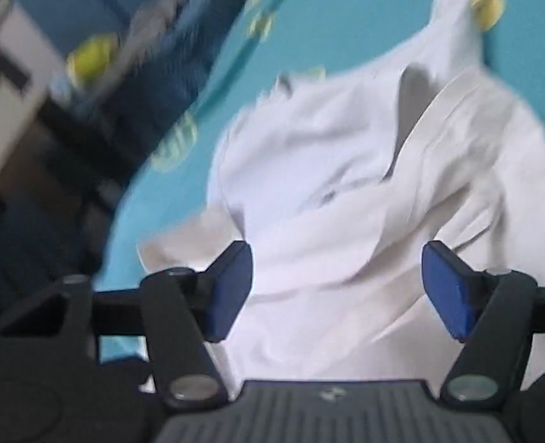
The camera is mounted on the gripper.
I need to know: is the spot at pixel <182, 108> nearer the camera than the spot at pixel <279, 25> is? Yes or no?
no

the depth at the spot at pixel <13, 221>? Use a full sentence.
The distance between the lens and the spot at pixel <13, 221> is 116.5 centimetres.

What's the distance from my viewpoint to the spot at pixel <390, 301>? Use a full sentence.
The camera is separated from the spot at pixel <390, 301> by 24.4 centimetres.

